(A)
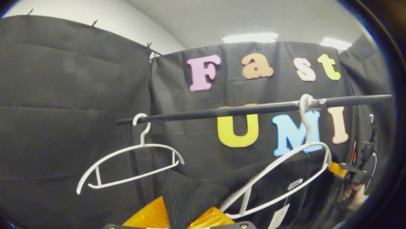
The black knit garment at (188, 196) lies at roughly 10.0 cm from the camera.
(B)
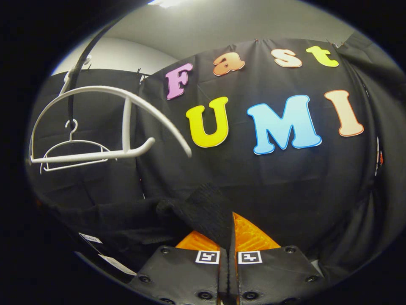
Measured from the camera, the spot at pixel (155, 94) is 107.0 cm away.
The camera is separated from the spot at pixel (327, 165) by 42.9 cm.
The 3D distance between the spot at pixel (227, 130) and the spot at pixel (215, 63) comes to 60.9 cm.
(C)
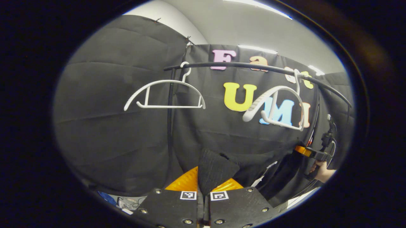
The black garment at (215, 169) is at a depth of 10.4 cm.
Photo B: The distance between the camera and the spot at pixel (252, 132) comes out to 64.8 cm.
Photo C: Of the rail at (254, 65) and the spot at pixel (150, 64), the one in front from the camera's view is the rail at (254, 65).
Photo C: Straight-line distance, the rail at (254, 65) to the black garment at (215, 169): 31.2 cm.
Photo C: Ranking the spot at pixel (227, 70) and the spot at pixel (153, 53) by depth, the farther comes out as the spot at pixel (227, 70).
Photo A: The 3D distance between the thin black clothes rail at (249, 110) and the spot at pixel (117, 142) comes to 83.8 cm.
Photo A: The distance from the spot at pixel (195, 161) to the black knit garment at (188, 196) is 92.0 cm.
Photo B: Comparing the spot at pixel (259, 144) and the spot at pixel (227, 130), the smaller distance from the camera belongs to the spot at pixel (259, 144).
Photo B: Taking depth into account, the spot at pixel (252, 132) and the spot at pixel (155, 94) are 93.9 cm apart.
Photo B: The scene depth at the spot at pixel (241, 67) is 68.6 cm.
